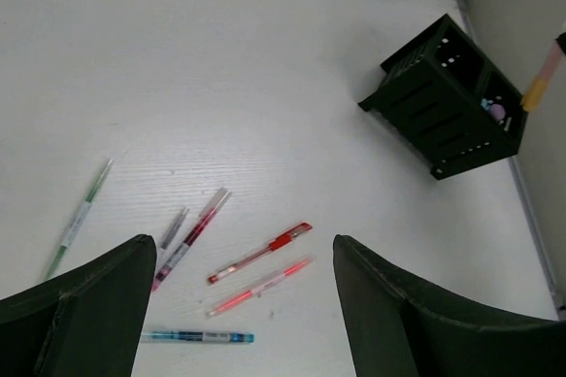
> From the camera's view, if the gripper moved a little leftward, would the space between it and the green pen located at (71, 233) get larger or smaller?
smaller
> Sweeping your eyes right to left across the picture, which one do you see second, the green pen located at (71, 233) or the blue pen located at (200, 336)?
the green pen
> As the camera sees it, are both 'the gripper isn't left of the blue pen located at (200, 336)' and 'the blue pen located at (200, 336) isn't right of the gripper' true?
yes
